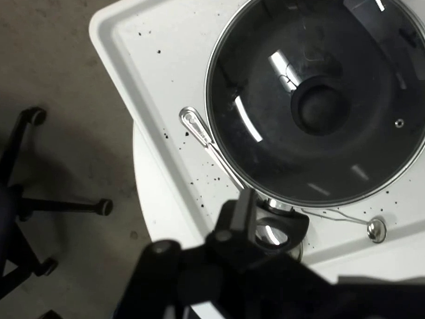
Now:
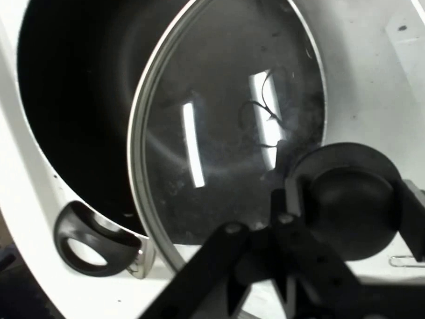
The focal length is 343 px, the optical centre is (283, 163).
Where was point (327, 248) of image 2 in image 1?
on the gripper
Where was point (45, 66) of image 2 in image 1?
[215, 108]
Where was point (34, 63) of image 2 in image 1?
[211, 107]
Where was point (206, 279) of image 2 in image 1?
on the gripper
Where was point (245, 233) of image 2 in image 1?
on the gripper
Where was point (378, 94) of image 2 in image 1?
out of view
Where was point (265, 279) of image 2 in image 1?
on the gripper
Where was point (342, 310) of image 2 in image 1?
on the gripper
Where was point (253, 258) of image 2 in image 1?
on the gripper
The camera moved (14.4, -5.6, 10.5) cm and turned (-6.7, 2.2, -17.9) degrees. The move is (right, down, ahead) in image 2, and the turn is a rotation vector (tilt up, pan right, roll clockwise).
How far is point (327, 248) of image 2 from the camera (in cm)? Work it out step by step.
In image 1: it moves with the camera, so can't triangulate
Depth: about 10.1 cm
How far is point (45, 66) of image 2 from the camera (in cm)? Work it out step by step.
In image 1: (215, 108)
Lens distortion: small
With the camera's turn undone = (215, 108) rotated by (6.7, -2.2, 17.9) degrees = (227, 45)
Parallax in x = 227 - 45 = 182 px
Pixels from centre = 227 - 283 = -56 px
Depth = (focal length * move right - pixels from centre * move ahead) / parallax = (343 * 14.4 - (-56) * 10.5) / 182 = (4939.2 - (-588)) / 182 = 5527.2 / 182 = 30.4 cm
